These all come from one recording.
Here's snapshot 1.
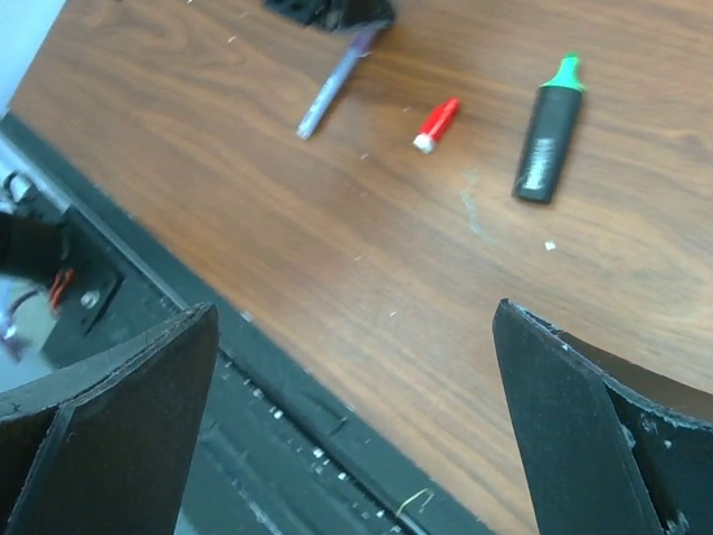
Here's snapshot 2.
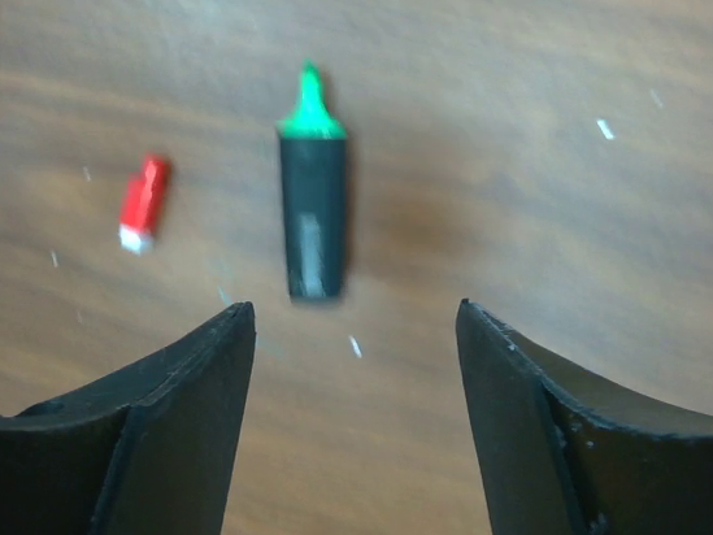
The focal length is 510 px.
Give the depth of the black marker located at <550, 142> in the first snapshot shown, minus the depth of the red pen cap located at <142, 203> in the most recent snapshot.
3.7 inches
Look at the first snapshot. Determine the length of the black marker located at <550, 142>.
3.9 inches
